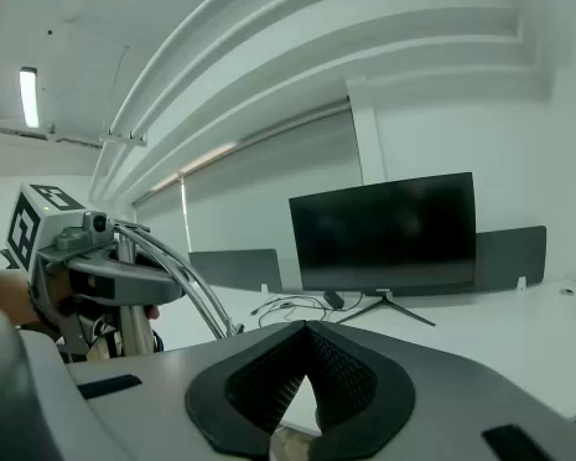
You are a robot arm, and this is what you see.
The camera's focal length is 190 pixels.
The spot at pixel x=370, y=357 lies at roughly 0.061m from the camera.
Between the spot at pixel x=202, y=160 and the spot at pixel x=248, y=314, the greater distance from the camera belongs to the spot at pixel x=202, y=160.
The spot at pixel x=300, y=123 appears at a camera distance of 1.033m.
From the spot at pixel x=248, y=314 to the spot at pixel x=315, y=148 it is 0.935m.
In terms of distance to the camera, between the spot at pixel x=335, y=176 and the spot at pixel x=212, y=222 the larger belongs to the spot at pixel x=212, y=222.
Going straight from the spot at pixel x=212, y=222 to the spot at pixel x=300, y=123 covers 1.034m.
